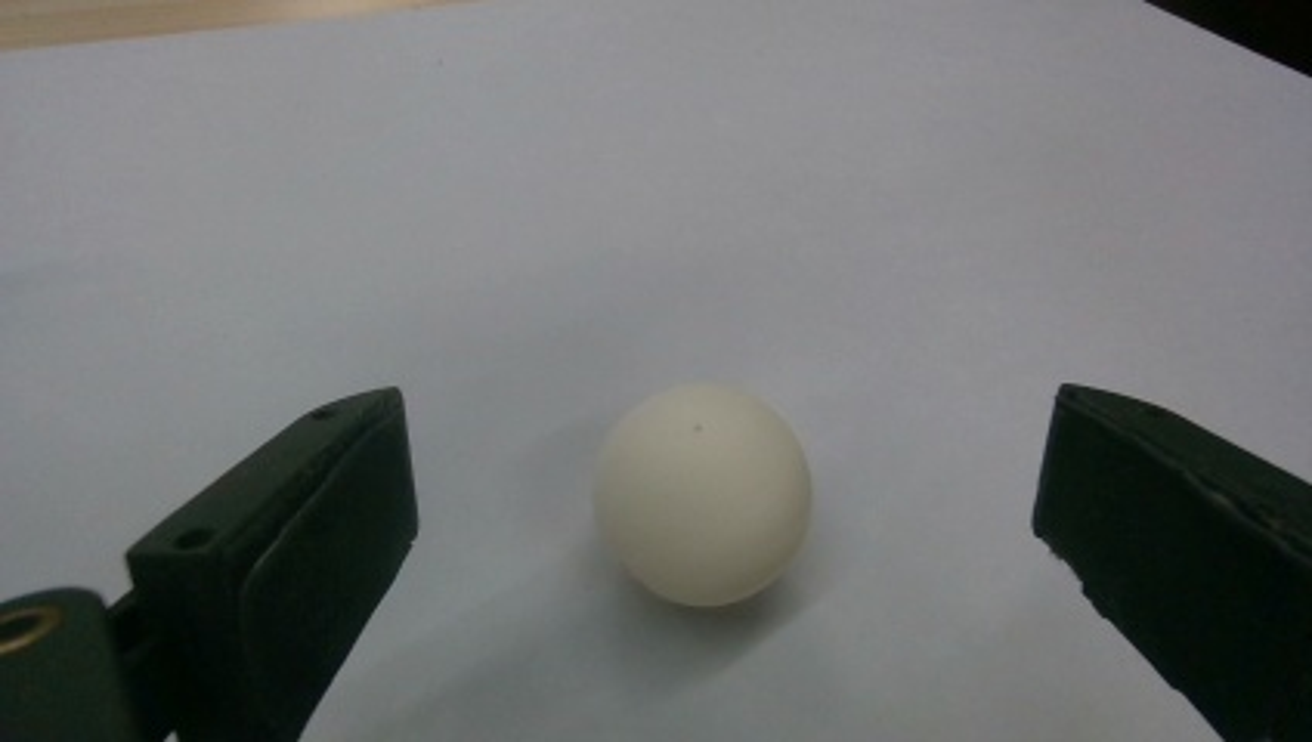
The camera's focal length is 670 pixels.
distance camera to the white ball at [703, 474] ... 11 cm.
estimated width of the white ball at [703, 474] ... 4 cm.
